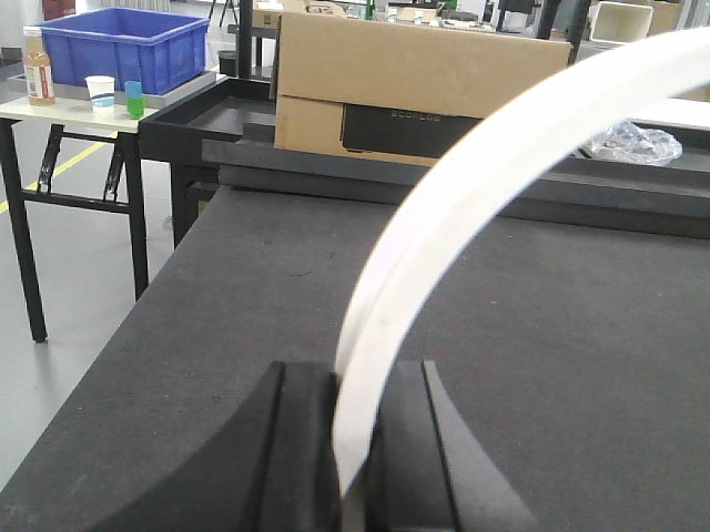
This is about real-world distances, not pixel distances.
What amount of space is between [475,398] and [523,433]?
55 millimetres

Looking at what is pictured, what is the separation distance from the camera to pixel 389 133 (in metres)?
0.927

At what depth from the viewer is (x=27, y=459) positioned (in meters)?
0.437

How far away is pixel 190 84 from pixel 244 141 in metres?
0.675

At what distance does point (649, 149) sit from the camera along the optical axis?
1.637 meters

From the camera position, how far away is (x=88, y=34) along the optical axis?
1.433m

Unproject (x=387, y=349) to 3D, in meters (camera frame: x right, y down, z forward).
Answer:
(0.007, 0.017, 0.086)

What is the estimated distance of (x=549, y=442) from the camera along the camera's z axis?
0.500 metres

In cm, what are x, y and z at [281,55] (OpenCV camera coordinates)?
(-10.1, -30.0, 88.0)

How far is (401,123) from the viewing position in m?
0.920

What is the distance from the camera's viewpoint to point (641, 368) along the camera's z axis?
2.015ft

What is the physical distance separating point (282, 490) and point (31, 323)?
1857 mm

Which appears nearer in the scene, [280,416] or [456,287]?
[280,416]

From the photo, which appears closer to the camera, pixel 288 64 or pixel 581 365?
pixel 581 365

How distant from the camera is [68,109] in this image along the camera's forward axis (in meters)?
1.428

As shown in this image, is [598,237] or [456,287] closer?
[456,287]

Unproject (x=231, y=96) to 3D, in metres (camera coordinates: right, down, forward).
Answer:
(-0.390, -0.504, 1.894)

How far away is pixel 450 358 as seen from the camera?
59.5 cm

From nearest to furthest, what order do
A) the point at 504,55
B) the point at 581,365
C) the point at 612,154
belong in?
the point at 581,365 → the point at 504,55 → the point at 612,154

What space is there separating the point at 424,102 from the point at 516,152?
85.7cm

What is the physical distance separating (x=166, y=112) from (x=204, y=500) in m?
1.491

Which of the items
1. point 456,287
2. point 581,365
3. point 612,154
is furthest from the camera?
point 612,154

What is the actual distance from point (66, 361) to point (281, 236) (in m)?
1.142
